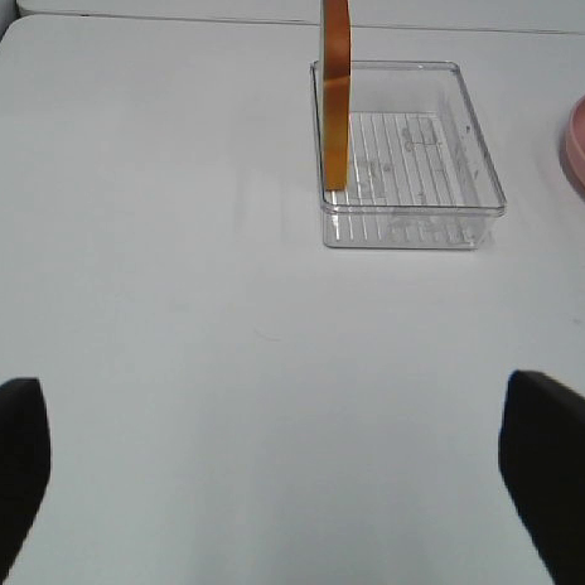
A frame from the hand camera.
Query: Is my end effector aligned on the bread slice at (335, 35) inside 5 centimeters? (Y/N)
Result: N
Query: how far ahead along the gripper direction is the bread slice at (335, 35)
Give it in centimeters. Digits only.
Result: 36.9
